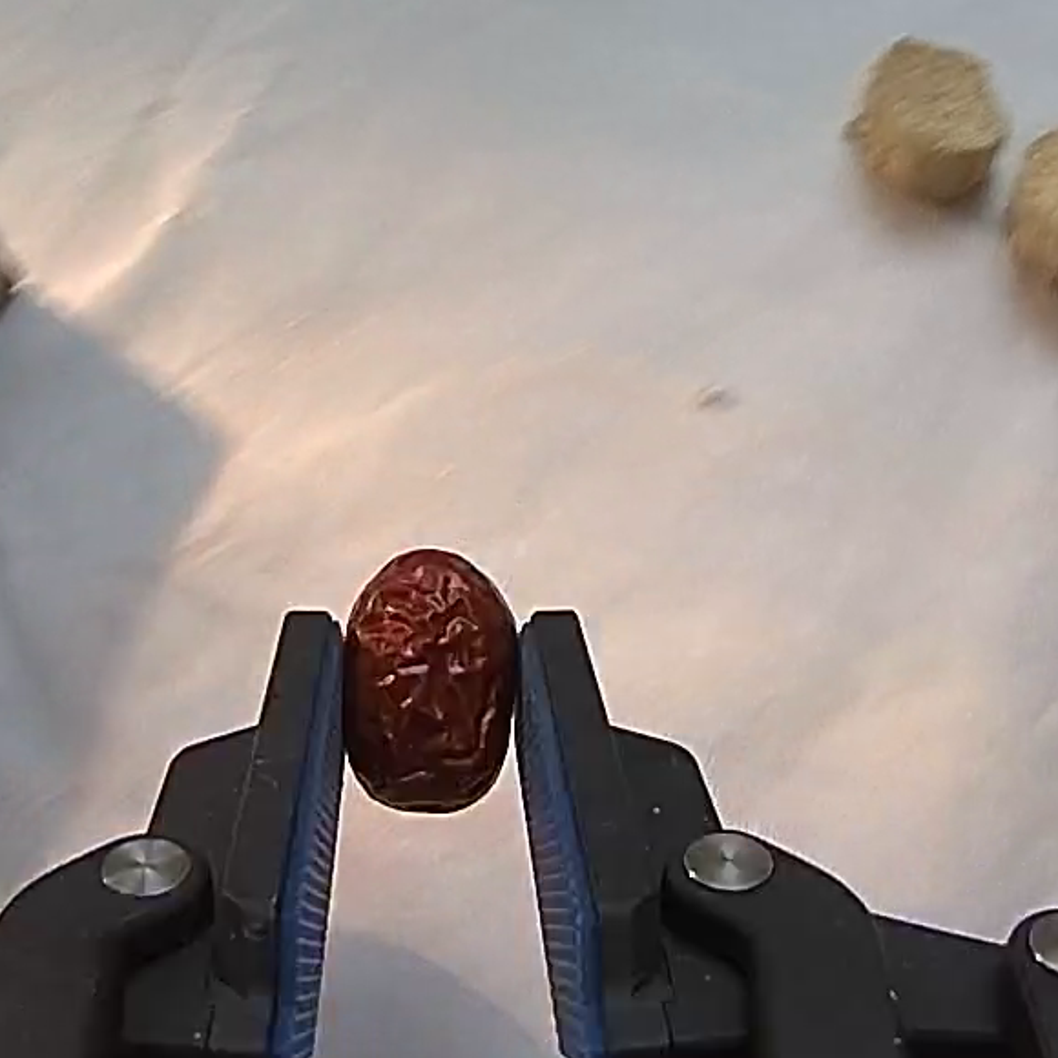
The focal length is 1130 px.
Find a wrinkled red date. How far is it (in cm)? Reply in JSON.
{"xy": [431, 681], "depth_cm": 11.1}
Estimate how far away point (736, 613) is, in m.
0.176
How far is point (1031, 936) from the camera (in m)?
0.062
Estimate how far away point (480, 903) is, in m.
0.159
